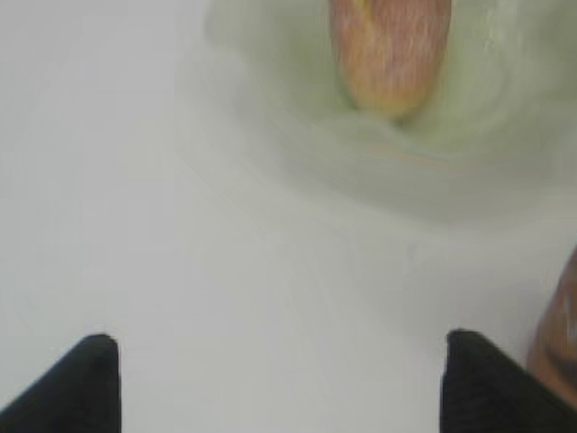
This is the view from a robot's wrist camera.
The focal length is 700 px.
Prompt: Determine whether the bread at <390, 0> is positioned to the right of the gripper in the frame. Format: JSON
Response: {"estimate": true}

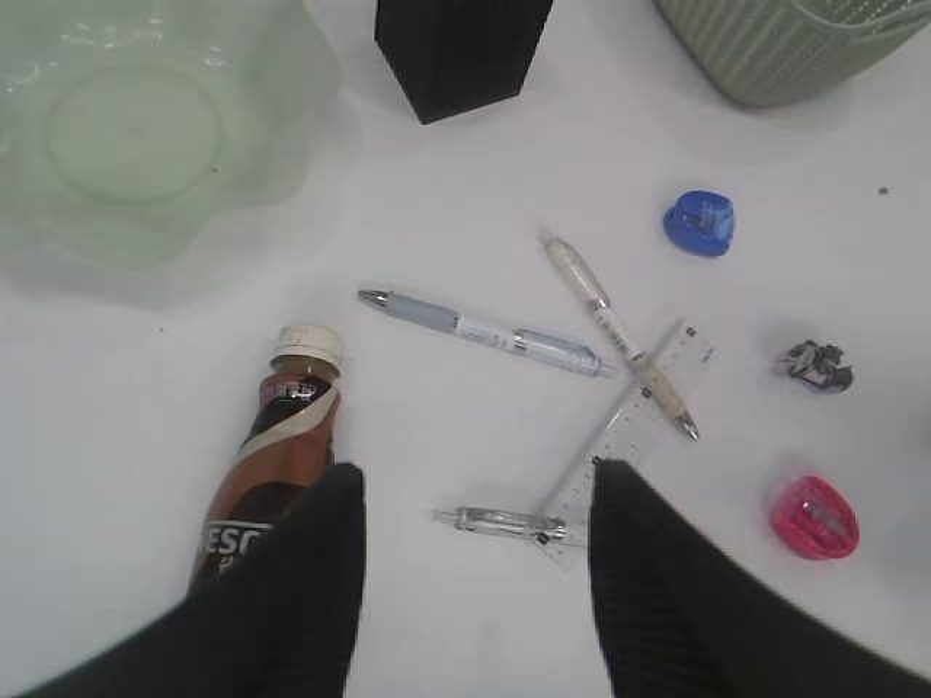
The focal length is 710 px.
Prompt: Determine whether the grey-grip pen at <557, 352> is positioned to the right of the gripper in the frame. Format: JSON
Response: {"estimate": true}

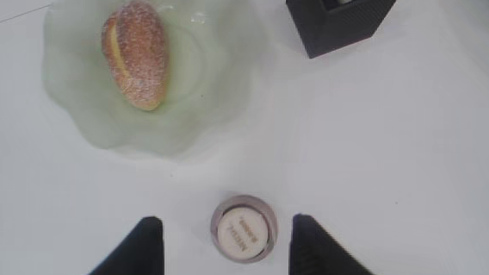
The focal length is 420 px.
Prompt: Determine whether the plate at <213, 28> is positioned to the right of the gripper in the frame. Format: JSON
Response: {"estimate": false}

